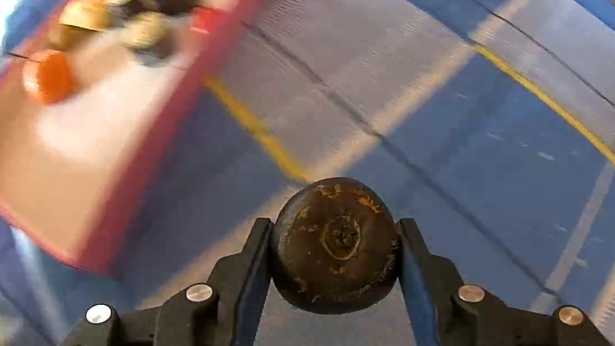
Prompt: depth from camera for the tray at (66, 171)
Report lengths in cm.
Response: Approx. 17.1 cm.

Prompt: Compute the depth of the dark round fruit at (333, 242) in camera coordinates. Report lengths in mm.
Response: Approx. 101 mm.

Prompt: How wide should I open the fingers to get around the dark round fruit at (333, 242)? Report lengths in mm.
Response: Approx. 40 mm.

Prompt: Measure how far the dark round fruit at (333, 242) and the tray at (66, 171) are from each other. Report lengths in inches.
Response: Approx. 7.2 in.

